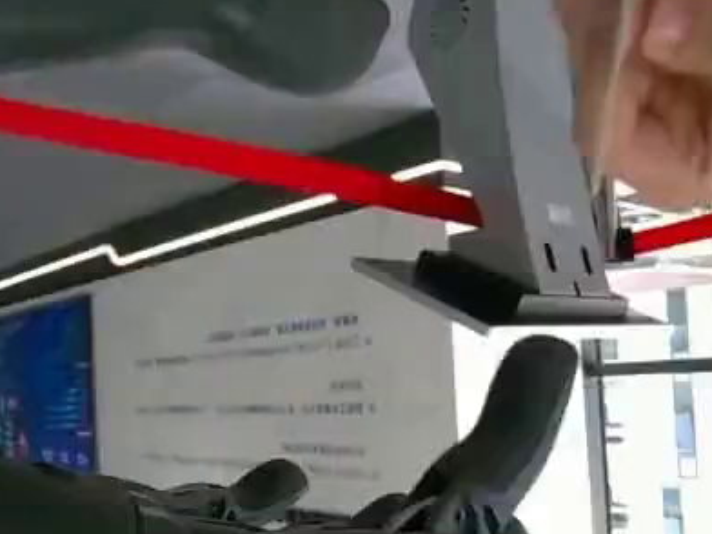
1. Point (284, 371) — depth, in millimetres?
It's roughly 3880 millimetres from the lens.
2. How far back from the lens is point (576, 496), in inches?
138.1 inches or so.
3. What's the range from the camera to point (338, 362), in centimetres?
Looks like 362.3 centimetres.
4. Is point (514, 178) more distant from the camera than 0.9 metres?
Yes
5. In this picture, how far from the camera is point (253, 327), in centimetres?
About 408.5 centimetres.
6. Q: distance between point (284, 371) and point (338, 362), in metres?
~0.384 metres
